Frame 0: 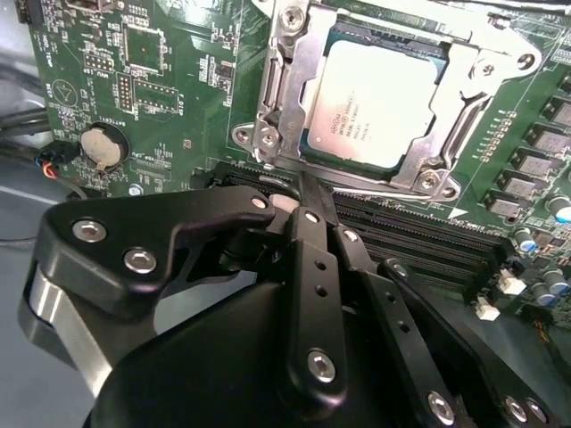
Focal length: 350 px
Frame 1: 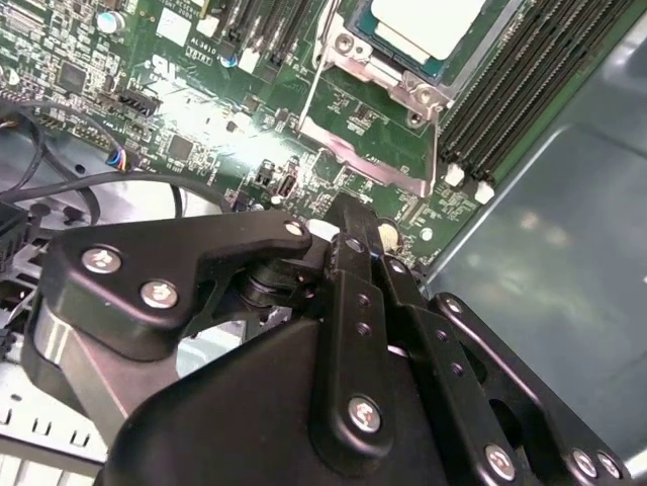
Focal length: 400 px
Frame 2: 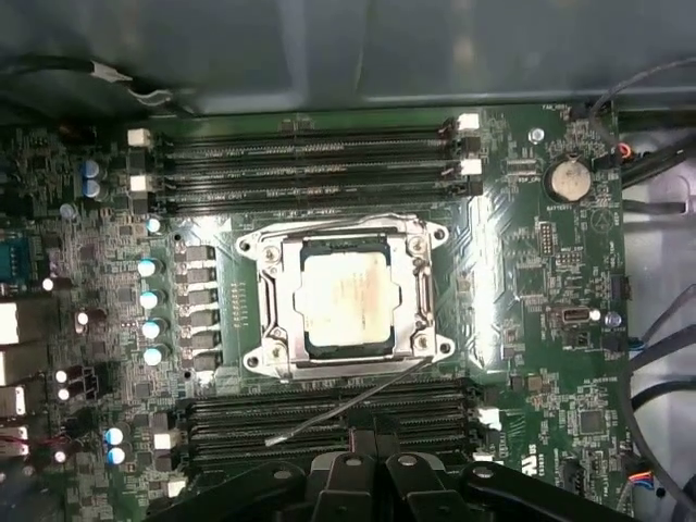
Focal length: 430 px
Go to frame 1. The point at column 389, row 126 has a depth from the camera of 21.1 centimetres.
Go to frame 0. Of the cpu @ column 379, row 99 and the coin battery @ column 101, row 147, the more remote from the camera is the coin battery.
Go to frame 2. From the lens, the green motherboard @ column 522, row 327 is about 21.8 centimetres away.
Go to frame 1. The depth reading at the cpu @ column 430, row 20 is 17.8 centimetres.
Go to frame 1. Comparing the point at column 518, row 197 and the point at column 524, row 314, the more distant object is the point at column 518, row 197.
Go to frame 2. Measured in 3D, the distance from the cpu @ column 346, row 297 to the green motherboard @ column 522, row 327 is 9.2 centimetres.
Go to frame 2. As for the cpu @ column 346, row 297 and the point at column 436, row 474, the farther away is the cpu @ column 346, row 297.
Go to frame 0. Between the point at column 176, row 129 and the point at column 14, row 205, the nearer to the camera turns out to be the point at column 176, row 129.
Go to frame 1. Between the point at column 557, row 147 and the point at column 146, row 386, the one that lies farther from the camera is the point at column 557, row 147.
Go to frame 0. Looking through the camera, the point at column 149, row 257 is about 7.3 centimetres away.
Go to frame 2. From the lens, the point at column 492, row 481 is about 10.3 centimetres away.
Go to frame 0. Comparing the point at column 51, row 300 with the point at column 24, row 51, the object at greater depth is the point at column 24, row 51.
